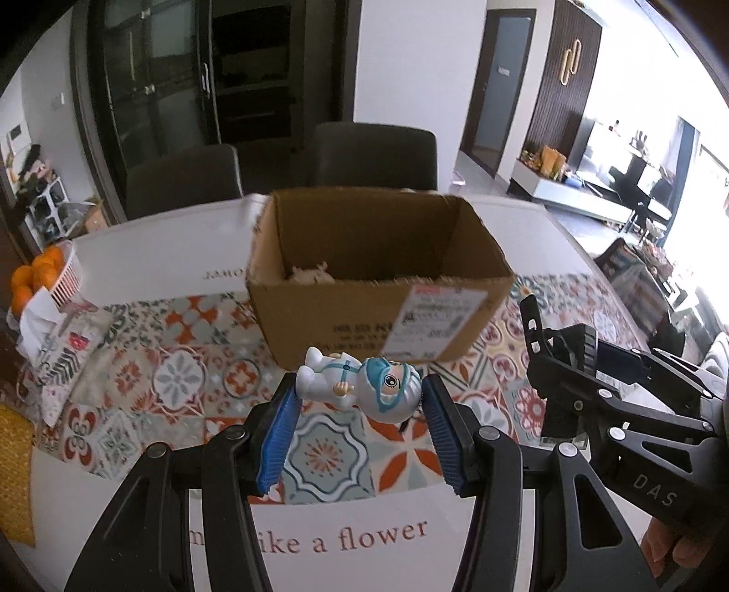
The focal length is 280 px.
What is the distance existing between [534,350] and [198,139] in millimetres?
1759

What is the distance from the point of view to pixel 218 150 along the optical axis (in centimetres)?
54.6

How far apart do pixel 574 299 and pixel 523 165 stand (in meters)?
2.365

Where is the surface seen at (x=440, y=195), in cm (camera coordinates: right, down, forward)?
(9.7, -14.1, 31.7)

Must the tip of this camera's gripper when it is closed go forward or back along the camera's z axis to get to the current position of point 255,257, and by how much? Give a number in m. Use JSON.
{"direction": "forward", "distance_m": 0.100}

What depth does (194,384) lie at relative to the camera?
0.996ft

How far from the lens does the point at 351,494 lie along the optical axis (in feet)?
0.802

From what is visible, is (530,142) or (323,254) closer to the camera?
(323,254)

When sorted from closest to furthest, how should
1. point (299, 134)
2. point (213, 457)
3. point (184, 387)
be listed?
point (213, 457)
point (184, 387)
point (299, 134)

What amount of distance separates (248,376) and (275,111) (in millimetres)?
3325

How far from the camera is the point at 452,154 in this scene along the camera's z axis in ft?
4.543

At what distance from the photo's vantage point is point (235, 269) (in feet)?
1.423

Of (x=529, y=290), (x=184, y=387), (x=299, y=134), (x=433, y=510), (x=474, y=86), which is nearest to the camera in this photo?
(x=433, y=510)

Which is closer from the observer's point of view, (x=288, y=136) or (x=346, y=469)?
(x=346, y=469)

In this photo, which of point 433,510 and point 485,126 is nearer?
point 433,510

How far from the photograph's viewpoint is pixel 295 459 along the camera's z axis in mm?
263

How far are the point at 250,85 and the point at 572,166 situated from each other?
3.663 meters

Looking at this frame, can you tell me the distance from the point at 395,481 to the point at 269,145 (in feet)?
11.312

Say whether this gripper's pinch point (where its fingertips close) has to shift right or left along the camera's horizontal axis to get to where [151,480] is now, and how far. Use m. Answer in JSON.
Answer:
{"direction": "left", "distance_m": 0.057}

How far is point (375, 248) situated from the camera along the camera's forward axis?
379mm

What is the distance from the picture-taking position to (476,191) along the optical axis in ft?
7.787

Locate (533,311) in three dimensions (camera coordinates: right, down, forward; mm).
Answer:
(94, 1, 133)

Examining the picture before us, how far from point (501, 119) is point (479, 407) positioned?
13.009 ft

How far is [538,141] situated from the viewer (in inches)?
77.64

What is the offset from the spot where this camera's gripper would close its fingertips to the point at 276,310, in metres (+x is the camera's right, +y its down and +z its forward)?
(-0.072, -0.034, 0.100)

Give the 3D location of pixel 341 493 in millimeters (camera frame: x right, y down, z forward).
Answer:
(-21, 190, 244)

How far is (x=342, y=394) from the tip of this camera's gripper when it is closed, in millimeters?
27
